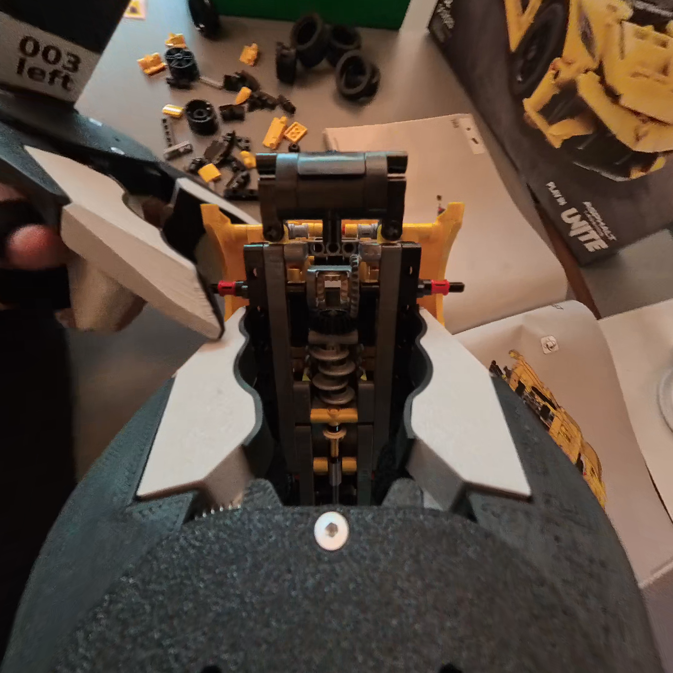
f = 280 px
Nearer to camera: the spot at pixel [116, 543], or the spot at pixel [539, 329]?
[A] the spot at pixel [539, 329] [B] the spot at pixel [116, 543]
B
